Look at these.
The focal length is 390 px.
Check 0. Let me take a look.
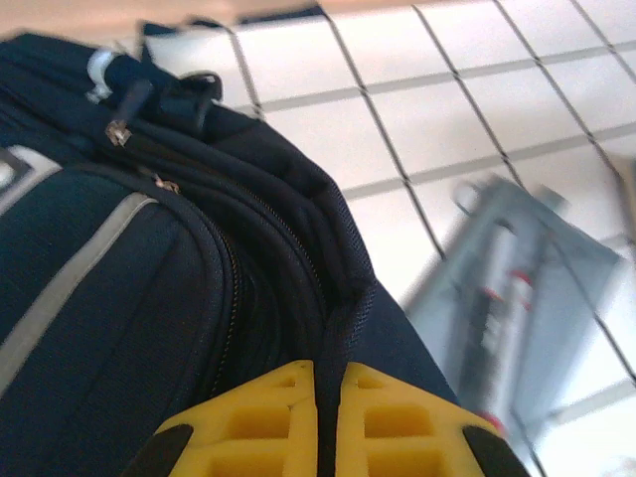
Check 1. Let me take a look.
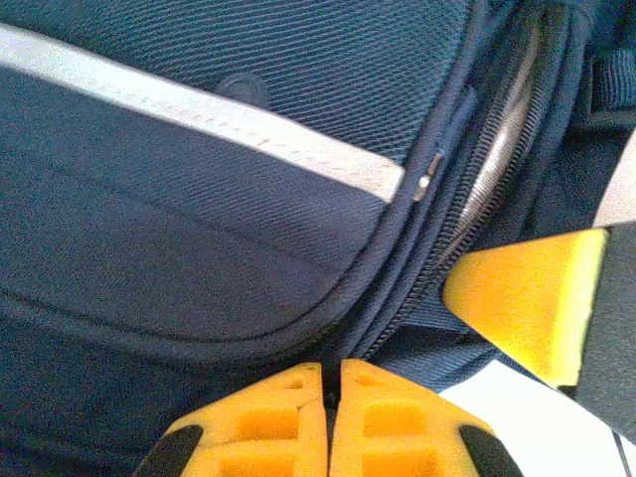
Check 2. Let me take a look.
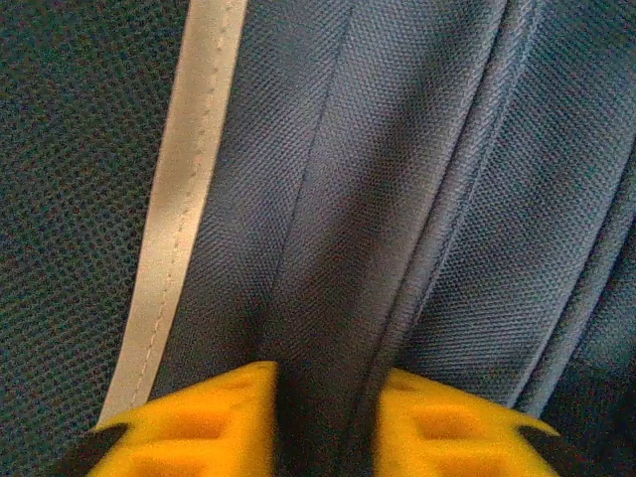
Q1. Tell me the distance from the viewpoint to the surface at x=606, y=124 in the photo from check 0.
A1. Roughly 15.1 inches.

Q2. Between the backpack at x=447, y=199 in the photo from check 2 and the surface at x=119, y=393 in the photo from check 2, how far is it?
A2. Roughly 3.6 inches in a straight line.

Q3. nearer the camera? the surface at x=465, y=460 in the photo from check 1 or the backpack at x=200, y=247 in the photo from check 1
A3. That would be the surface at x=465, y=460 in the photo from check 1.

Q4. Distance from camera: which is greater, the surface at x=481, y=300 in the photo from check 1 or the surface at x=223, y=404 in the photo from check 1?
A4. The surface at x=481, y=300 in the photo from check 1 is the more distant one.

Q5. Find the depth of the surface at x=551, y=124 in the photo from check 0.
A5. Roughly 14.7 inches.

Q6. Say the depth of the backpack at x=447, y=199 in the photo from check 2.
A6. Around 2.9 inches.

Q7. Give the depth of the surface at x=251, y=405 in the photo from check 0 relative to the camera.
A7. 2.8 inches, roughly.

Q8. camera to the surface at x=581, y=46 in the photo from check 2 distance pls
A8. Its depth is about 3.0 inches.

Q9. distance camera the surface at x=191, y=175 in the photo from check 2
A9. Estimated at 3.6 inches.

